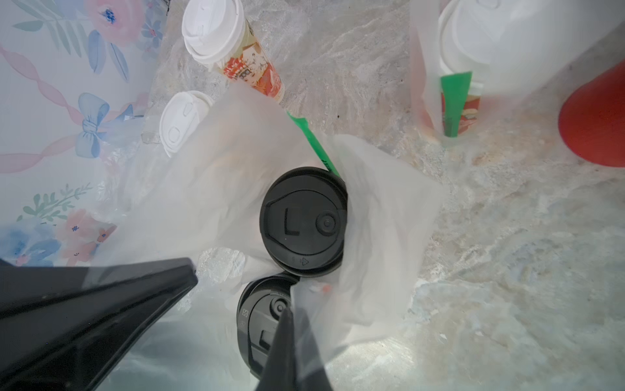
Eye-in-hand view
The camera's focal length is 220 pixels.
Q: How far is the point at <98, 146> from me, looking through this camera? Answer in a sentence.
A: It's 55.7 cm away.
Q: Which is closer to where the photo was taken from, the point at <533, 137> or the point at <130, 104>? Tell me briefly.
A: Should be the point at <533, 137>.
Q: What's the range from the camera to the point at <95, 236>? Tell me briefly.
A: Somewhere near 59.0 cm.
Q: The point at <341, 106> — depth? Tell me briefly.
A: 39.0 cm or so.
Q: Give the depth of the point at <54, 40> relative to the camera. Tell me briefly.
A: Roughly 45.4 cm.
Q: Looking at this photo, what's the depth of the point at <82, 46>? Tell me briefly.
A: Approximately 49.4 cm.
